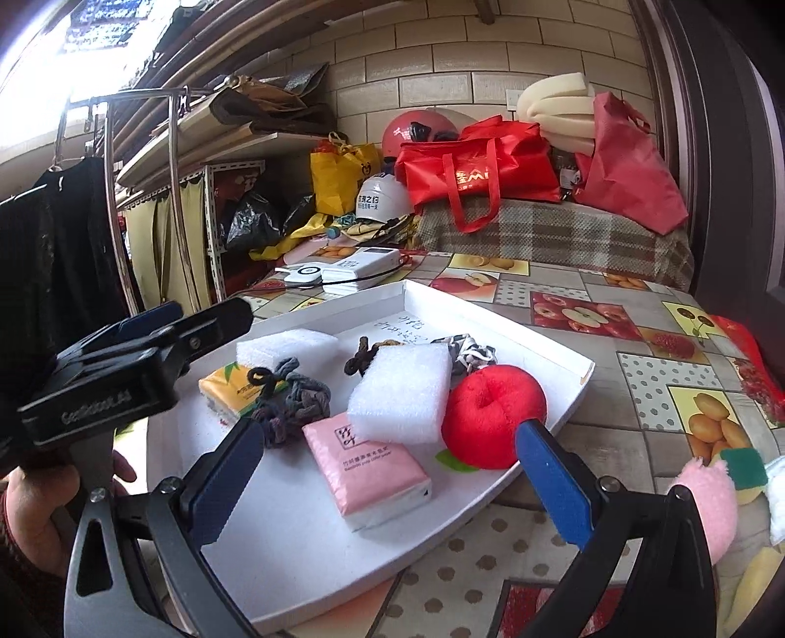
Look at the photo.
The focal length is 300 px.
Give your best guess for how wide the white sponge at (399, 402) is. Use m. 0.054
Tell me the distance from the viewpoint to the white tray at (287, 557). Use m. 0.121
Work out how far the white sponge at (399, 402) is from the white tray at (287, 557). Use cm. 10.8
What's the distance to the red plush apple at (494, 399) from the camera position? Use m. 0.165
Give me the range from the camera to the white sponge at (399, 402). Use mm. 161
